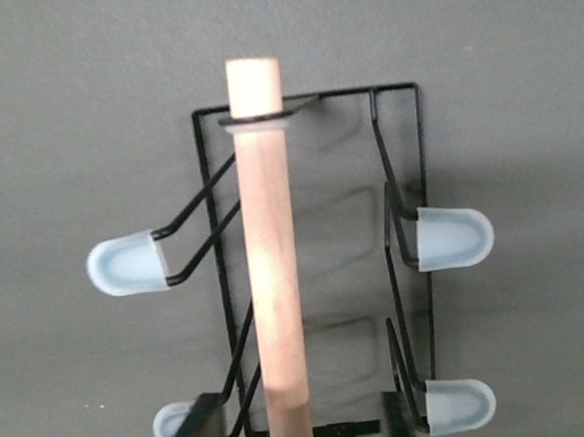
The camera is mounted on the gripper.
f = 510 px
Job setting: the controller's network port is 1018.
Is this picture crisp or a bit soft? A bit soft and grainy
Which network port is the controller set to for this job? Port 1018
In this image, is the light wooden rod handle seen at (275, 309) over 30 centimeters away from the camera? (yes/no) no
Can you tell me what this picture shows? A pale wooden rod lies over a black wire rack with translucent bluish-white caps on its arms, all against a plain grey surface.
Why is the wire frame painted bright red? The wire frame isn't red; it is black.
